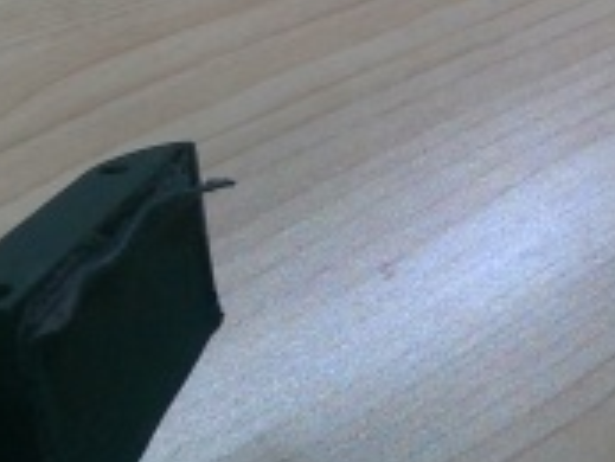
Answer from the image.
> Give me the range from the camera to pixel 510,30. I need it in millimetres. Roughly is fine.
190
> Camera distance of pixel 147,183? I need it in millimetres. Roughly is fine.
93
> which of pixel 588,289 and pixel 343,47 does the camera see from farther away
pixel 343,47
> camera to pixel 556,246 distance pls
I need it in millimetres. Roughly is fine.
159
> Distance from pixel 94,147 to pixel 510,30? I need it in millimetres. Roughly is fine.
101
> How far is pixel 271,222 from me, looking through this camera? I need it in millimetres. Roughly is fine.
163
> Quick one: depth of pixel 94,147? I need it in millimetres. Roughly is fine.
172
